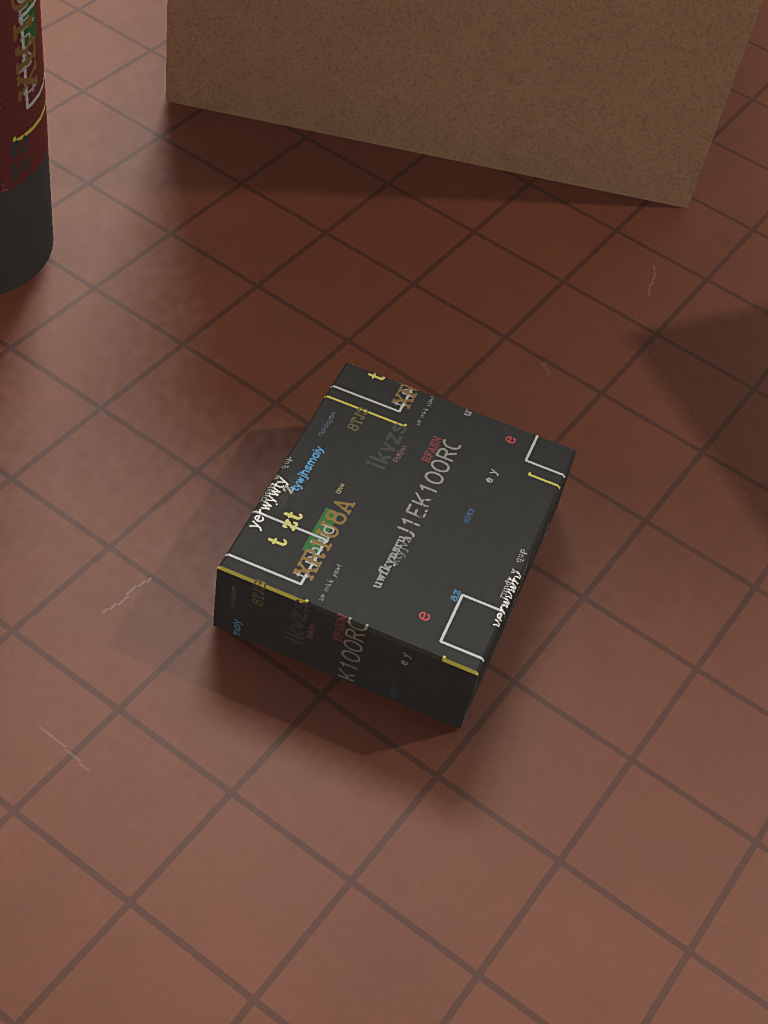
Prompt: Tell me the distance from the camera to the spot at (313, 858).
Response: 36.6 cm.

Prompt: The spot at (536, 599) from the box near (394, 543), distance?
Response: 5.3 cm.

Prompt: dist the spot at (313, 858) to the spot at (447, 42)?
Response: 29.4 cm.

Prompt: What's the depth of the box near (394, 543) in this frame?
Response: 39.7 cm.

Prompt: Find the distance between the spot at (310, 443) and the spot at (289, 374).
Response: 6.1 cm.

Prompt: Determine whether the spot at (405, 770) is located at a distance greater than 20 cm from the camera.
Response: Yes.

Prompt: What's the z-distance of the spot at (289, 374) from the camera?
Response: 47.0 cm.

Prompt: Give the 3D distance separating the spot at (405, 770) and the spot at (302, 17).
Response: 27.7 cm.

